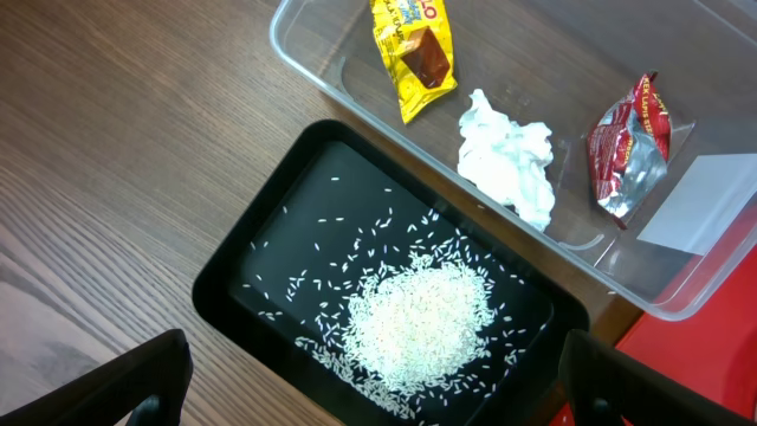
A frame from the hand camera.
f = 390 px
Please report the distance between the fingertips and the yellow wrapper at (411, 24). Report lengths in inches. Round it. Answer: 10 in
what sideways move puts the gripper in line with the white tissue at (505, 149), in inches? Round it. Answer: right by 4 in
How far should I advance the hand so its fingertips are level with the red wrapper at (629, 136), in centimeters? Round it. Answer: 20 cm
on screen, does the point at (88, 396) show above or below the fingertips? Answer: below
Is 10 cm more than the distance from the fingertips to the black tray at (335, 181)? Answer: no
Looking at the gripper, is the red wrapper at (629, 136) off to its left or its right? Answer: right
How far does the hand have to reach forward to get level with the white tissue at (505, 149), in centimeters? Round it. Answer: 22 cm
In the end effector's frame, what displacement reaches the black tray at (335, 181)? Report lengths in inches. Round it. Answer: left by 1 in, down by 2 in, forward by 9 in
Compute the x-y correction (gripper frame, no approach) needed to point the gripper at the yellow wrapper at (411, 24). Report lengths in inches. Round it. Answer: right by 1 in, up by 3 in
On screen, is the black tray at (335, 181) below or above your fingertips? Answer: above
